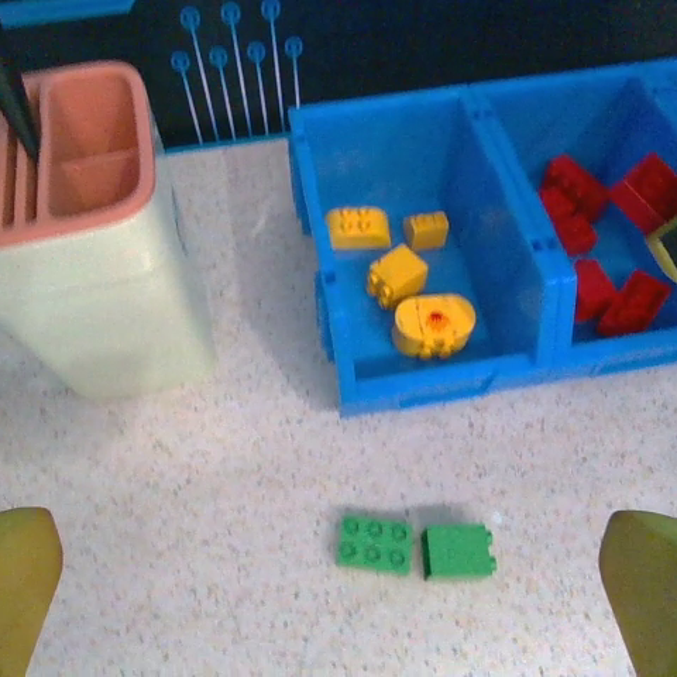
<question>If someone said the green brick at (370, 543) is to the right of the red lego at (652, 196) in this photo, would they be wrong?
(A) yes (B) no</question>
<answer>(A)</answer>
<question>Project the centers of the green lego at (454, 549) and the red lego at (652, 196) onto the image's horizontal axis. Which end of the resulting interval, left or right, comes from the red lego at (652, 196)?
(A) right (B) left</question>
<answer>(A)</answer>
